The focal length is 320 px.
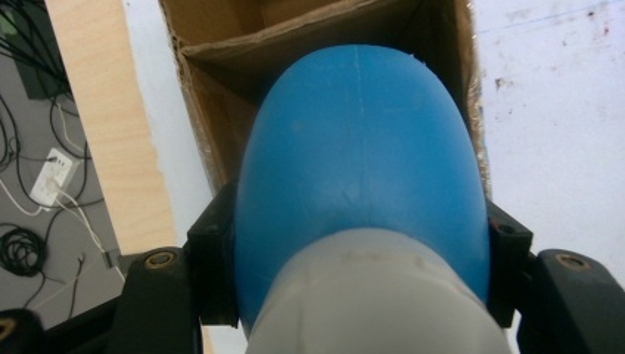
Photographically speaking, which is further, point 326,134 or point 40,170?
point 40,170

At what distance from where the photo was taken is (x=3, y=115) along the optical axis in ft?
3.523

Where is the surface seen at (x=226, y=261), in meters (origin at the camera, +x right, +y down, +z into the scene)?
(-0.021, 0.020, 0.076)

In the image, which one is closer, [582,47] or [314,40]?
[314,40]

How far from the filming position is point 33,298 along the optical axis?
1.198m

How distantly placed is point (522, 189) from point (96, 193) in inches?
47.95

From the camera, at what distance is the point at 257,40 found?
11.3 centimetres

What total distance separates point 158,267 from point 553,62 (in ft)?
0.981

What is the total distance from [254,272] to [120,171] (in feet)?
1.041

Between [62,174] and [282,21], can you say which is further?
[62,174]

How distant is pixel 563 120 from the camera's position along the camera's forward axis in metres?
0.249

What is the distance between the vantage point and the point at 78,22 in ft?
1.005

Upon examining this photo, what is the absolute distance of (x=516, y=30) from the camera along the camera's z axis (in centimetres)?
24.3

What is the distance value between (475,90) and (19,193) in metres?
1.494

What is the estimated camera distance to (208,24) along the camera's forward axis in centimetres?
14.5

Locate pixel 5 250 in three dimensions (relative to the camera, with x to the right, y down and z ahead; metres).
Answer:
(-1.137, 0.267, 1.175)

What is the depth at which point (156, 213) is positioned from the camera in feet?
1.077

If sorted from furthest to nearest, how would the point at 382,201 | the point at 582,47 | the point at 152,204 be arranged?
the point at 152,204 > the point at 582,47 > the point at 382,201

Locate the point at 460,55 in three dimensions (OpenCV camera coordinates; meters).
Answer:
(0.048, -0.040, 0.104)

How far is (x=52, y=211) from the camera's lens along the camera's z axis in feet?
3.662

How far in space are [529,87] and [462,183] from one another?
232 millimetres

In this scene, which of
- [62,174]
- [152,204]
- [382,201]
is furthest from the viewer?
[62,174]

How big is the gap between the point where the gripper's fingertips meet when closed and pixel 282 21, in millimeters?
201

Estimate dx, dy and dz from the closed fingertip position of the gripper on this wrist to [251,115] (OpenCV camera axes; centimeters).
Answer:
(-4.3, -4.1, 6.1)

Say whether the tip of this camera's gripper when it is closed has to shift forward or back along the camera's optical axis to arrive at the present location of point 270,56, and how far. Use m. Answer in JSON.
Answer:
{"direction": "forward", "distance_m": 0.024}

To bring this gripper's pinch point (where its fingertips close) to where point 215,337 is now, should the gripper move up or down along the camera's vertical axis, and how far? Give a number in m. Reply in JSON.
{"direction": "down", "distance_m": 0.159}

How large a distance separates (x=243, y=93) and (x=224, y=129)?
3.8 cm
